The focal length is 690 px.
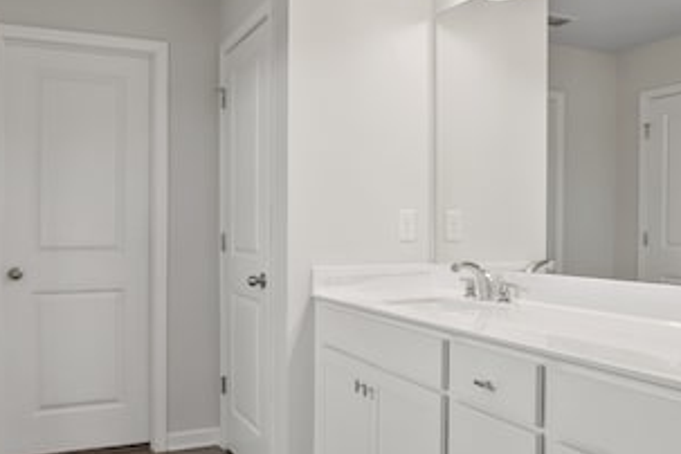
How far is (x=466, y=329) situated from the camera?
175cm

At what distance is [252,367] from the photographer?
3.07 m

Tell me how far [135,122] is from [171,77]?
0.29 metres

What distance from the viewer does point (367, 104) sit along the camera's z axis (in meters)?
2.76

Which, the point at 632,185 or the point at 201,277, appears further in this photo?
the point at 201,277

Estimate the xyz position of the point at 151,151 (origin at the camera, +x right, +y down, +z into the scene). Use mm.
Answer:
(-949, -378, 3515)

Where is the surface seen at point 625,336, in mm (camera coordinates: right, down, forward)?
(762, 291, 1807)

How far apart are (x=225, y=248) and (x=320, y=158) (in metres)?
1.03

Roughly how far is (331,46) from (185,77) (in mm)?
1161

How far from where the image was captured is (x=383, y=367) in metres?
2.15

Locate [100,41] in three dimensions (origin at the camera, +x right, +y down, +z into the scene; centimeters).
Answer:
(-117, -90, 342)

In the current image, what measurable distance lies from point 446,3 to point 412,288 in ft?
3.83

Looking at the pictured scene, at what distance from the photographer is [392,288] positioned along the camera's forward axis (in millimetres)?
2724

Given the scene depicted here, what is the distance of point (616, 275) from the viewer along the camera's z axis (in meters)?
2.06

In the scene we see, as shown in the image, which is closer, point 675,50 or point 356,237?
point 675,50

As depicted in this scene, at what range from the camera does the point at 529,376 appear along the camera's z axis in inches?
59.5

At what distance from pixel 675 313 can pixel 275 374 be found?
5.04 ft

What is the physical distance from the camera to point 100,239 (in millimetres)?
3457

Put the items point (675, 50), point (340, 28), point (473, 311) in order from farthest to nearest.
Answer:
point (340, 28) → point (473, 311) → point (675, 50)

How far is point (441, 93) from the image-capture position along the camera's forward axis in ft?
9.21

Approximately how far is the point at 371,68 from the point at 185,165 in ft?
4.14

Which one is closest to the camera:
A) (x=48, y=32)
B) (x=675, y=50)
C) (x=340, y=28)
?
(x=675, y=50)

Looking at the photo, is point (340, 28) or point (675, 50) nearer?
point (675, 50)
